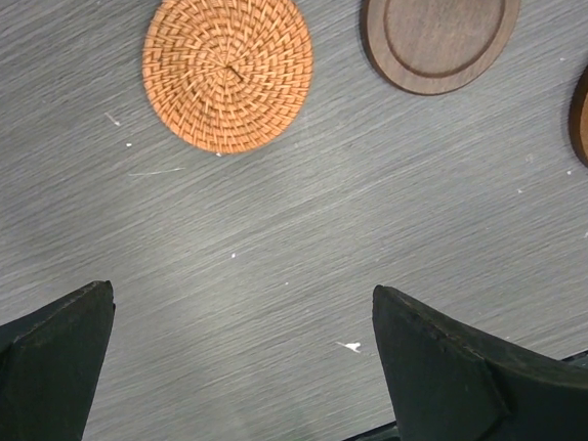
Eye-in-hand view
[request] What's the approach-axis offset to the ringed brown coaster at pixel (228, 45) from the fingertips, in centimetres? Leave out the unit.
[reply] 16.1
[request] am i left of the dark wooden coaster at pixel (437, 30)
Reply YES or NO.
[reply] YES
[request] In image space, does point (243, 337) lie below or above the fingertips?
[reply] below
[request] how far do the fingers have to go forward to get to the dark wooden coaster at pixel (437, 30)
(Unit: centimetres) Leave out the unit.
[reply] 17.0
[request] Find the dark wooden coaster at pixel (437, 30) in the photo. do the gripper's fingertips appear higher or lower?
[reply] lower
